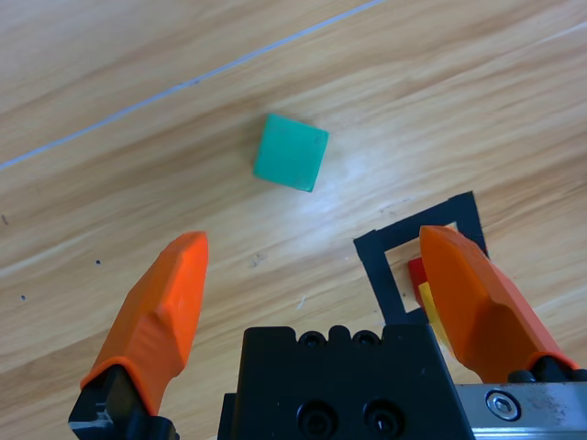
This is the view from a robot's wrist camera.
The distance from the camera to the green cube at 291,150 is 8.8 in.
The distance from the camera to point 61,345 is 11.6 in.
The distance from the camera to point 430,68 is 10.1 in.
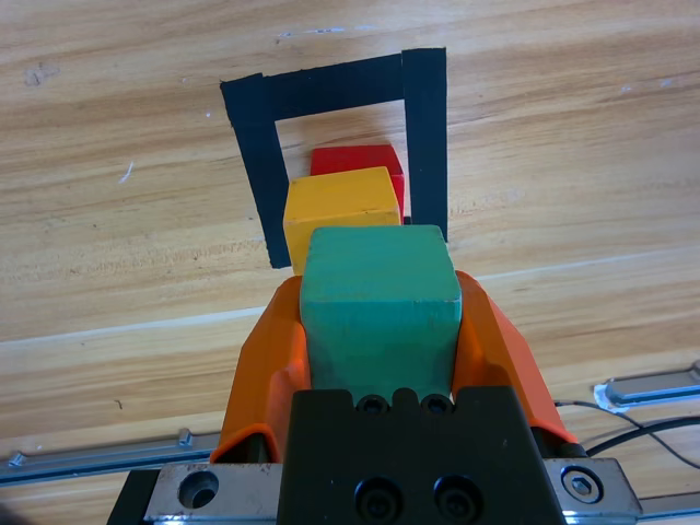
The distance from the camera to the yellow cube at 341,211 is 5.8 in.
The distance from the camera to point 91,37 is 7.1 in.
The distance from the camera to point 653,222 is 9.7 in.
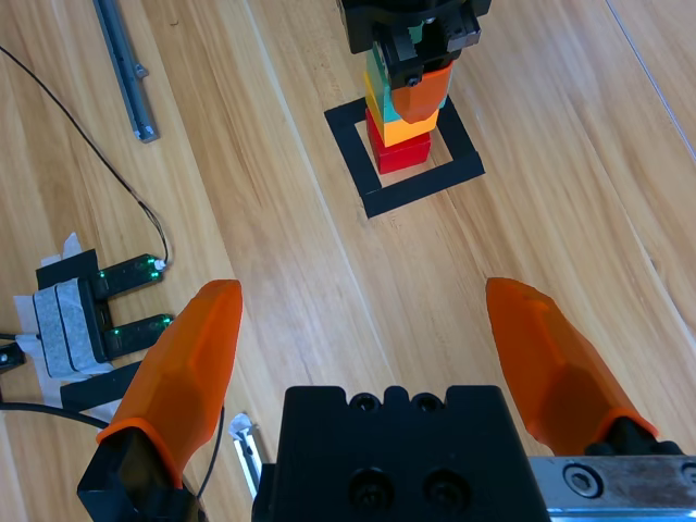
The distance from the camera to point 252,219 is 14.1 in.
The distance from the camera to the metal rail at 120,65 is 14.6 in.
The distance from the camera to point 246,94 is 14.7 in.
